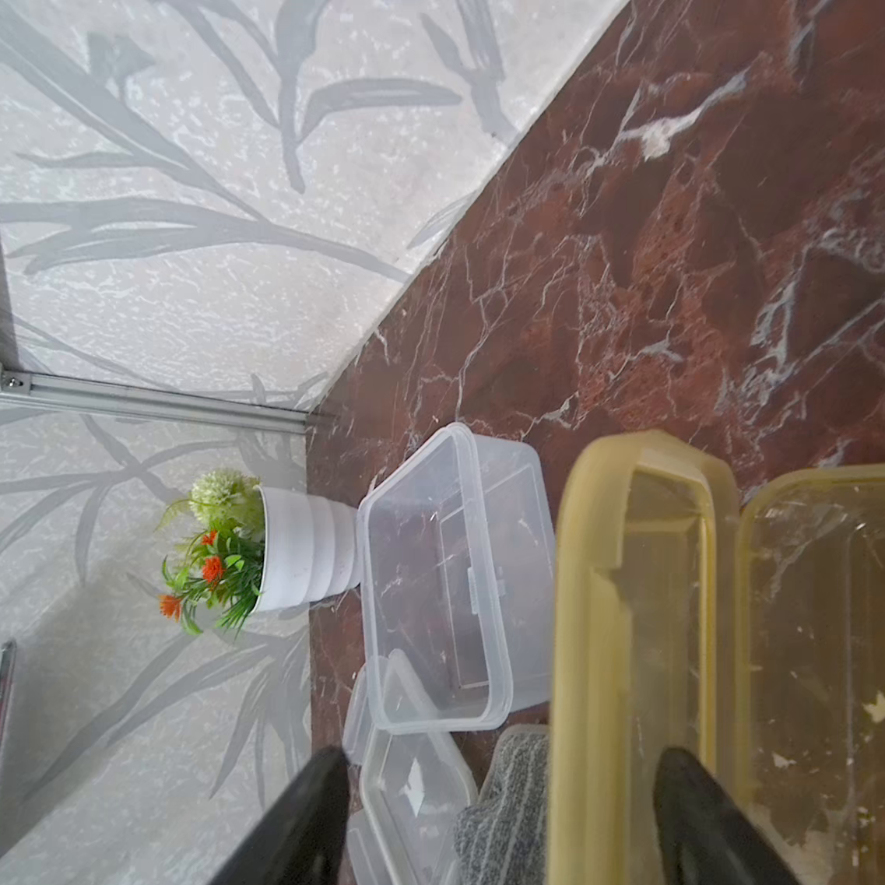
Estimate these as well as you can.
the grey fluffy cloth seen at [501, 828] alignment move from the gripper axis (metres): 0.001 to the right and 0.207 down
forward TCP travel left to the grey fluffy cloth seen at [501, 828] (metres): 0.114
